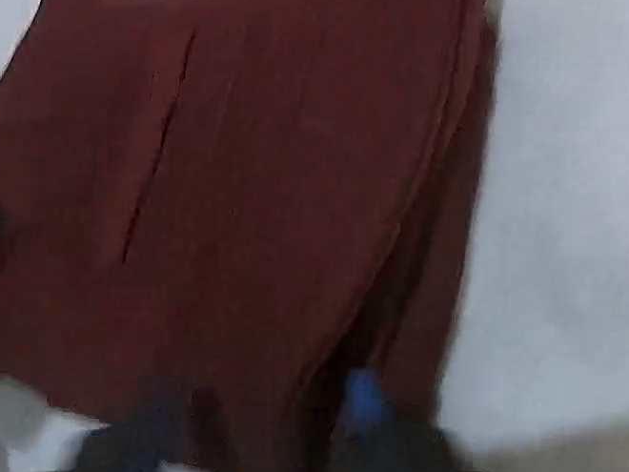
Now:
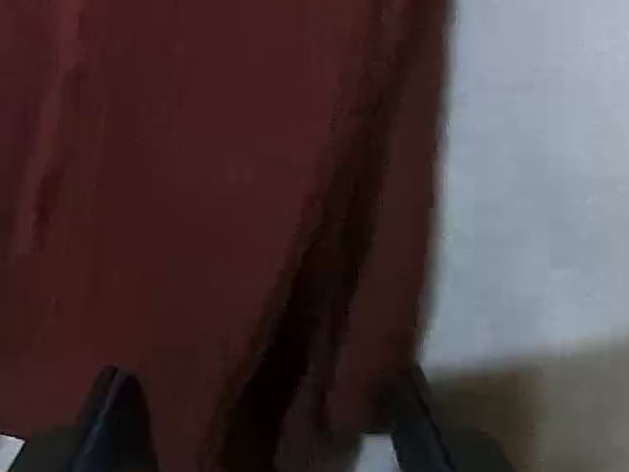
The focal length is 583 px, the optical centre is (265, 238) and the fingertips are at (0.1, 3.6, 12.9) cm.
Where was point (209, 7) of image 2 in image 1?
[295, 79]
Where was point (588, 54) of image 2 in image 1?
[597, 151]
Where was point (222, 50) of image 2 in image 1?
[307, 119]
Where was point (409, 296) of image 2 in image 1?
[438, 337]
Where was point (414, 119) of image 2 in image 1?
[455, 193]
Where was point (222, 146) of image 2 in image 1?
[303, 201]
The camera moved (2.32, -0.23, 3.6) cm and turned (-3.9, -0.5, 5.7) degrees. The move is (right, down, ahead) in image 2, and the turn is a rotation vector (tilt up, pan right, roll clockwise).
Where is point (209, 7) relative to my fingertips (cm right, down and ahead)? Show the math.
Match in image 1: (295, 79)
Lens distortion: large, but it mostly cancels out here
Corrected for the turn = (295, 79) rotated by (3.9, 0.5, -5.7) degrees = (283, 33)
Shift in x = 283 - 209 = 74 px
Pixels from centre = 283 - 265 = 18 px
Depth = (focal length × move right - pixels from centre × move ahead) / shift = (583 × 2.32 - 18 × 3.6) / 74 = (1352.56 - 64.8) / 74 = 1287.76 / 74 = 17.4 cm
Right of the camera ≈ -1.8 cm
Down from the camera ≈ -7.3 cm
Offset = (right, down, depth) - fingertips = (-1.8, -7.3, 17.4) - (0.1, 3.6, 12.9) = (-1.9, -10.9, 4.5) cm
Is that point where the fingertips would close? no
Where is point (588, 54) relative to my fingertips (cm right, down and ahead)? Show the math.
Match in image 1: (597, 151)
Lens distortion: too large to triangulate
Depth ≈ 13.8 cm
Right of the camera ≈ 9.0 cm
Down from the camera ≈ -5.1 cm
Offset = (right, down, depth) - fingertips = (9.0, -5.1, 13.8) - (0.1, 3.6, 12.9) = (8.9, -8.7, 0.9) cm
Is that point where the fingertips would close? no
